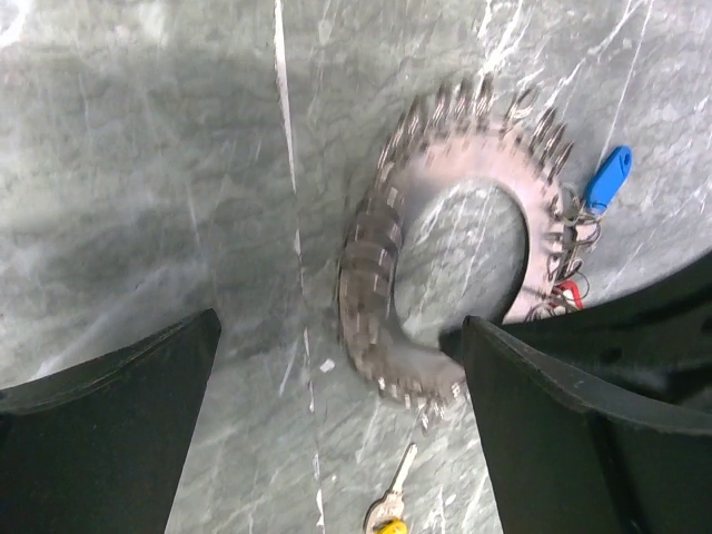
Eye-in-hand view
The blue-tagged key, left or right of the fingertips, and how much in millimetres? No need to be exact.
Right: 156 mm.

What's the depth to the blue-tagged key in millimetres? No need to be exact.
Roughly 252 mm.

